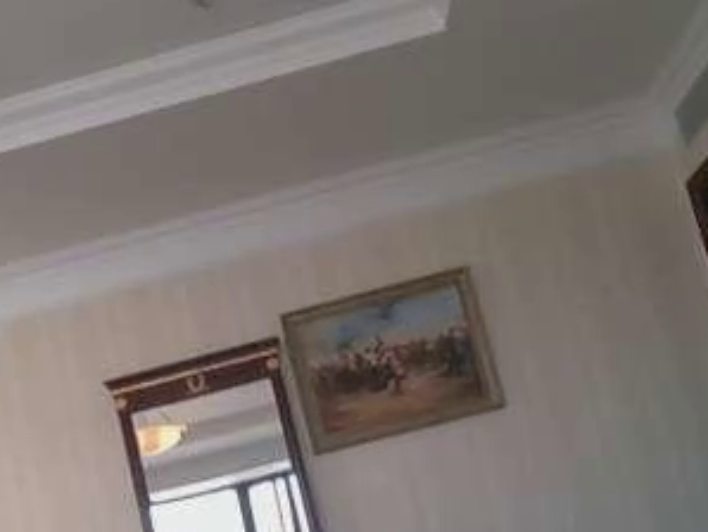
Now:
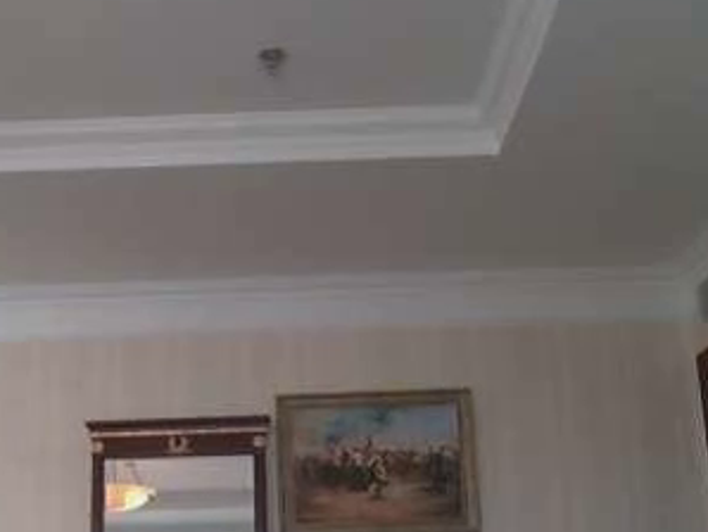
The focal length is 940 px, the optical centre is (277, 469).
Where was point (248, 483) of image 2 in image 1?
[272, 402]
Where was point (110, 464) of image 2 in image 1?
[137, 415]
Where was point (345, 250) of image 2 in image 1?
[316, 156]
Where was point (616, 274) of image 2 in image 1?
[590, 117]
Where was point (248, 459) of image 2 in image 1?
[265, 382]
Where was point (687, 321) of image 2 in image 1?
[670, 150]
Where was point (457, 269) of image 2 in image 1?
[430, 149]
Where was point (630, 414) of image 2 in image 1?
[630, 255]
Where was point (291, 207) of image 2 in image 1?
[252, 129]
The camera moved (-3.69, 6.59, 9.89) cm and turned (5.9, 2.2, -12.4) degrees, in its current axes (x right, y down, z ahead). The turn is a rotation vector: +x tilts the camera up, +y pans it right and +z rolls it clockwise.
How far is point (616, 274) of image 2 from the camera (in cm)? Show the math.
Match in image 1: (590, 117)
Lens distortion: small
With the camera's turn undone = (590, 117) rotated by (-5.9, -2.2, 12.4) degrees = (597, 294)
Shift in y = 294 − 274 = 20 px
Pixels from centre = 294 − 469 = -175 px
Depth = (focal length × move down − pixels from centre × move ahead) ÷ shift = (940 × 6.59 − (-175) × 9.89) ÷ 20 = (6194.6 − (-1730.75)) ÷ 20 = 7925.35 ÷ 20 = 396.3 cm
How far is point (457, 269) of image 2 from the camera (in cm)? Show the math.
Match in image 1: (430, 149)
Lens distortion: small
With the camera's turn undone = (430, 149) rotated by (-5.9, -2.2, 12.4) degrees = (442, 289)
Shift in y = 289 − 269 = 20 px
Pixels from centre = 289 − 469 = -180 px
Depth = (focal length × move down − pixels from centre × move ahead) ÷ shift = (940 × 6.59 − (-180) × 9.89) ÷ 20 = (6194.6 − (-1780.2)) ÷ 20 = 7974.8 ÷ 20 = 398.7 cm
